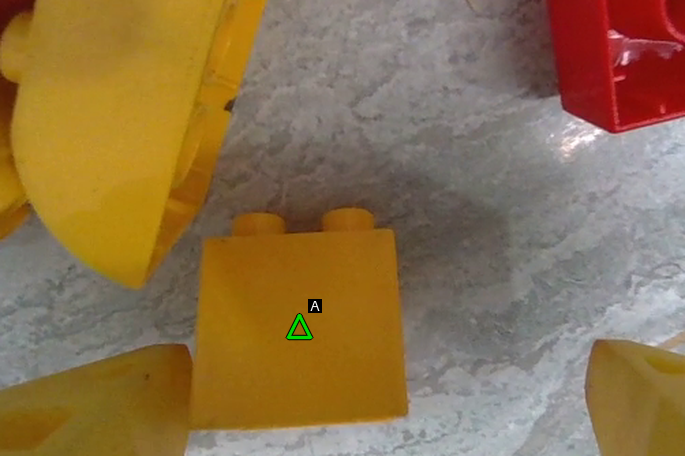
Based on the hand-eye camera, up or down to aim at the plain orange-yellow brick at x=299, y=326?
up
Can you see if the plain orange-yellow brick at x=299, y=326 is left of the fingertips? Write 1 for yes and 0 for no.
1
